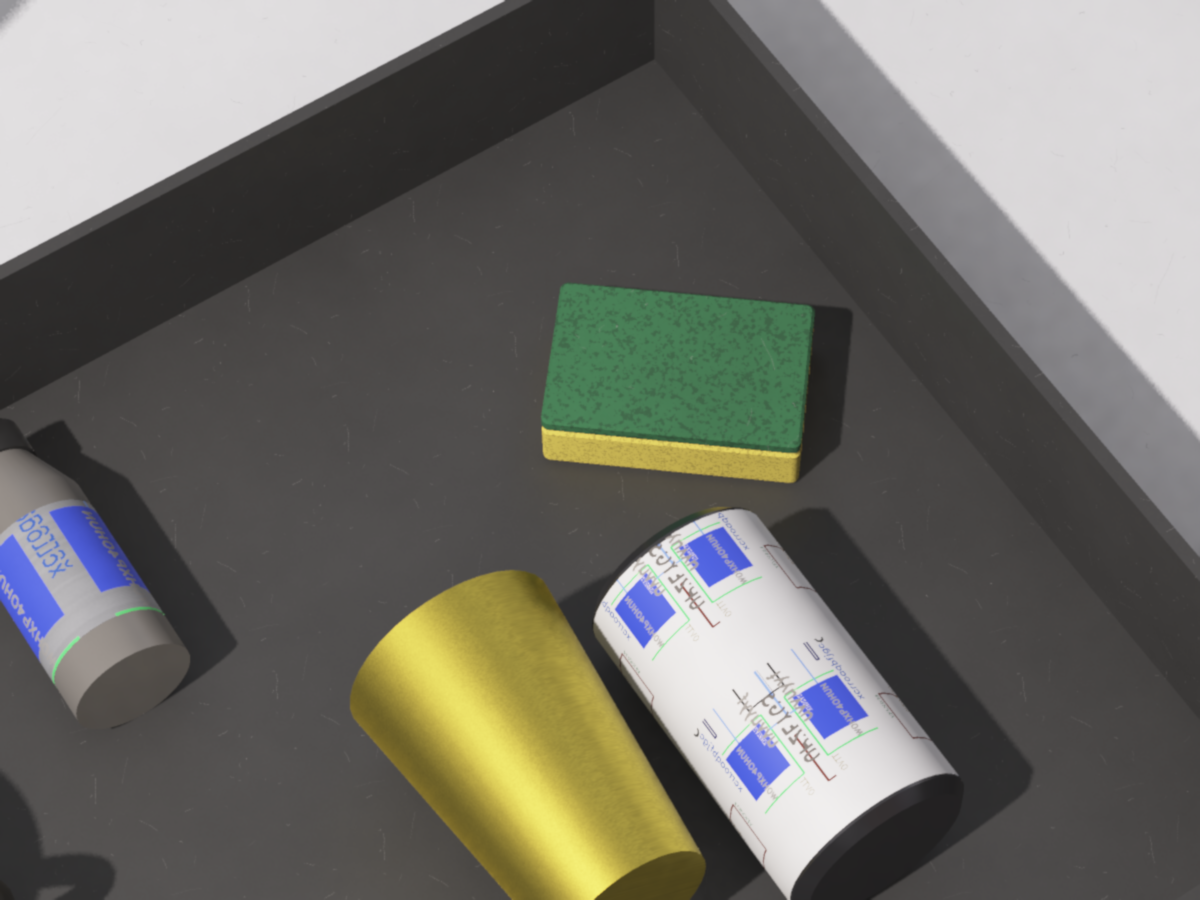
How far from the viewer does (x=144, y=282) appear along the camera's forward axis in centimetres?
115.5

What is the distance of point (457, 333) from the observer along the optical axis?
46.32 inches

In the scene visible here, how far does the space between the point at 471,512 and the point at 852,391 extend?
14.1cm

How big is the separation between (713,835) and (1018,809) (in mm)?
100

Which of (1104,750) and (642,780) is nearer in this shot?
(642,780)

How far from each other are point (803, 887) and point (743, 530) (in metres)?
0.118

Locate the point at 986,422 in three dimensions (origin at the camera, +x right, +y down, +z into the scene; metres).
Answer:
(0.131, -0.009, 1.130)

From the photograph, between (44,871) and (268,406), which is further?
(268,406)

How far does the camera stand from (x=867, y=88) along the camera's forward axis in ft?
4.040

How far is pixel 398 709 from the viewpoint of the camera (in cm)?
103.7

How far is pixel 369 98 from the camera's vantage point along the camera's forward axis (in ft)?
3.768

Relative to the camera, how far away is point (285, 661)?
1.112 meters

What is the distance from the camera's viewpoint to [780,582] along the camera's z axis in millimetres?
1056

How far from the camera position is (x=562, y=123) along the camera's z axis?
1.222m

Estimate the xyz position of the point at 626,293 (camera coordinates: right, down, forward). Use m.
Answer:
(0.009, -0.054, 1.152)

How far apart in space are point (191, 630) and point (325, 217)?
16.5 centimetres

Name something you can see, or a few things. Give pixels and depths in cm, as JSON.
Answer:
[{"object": "sponge", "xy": [678, 382], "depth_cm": 113.4}]

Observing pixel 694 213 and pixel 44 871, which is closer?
pixel 44 871
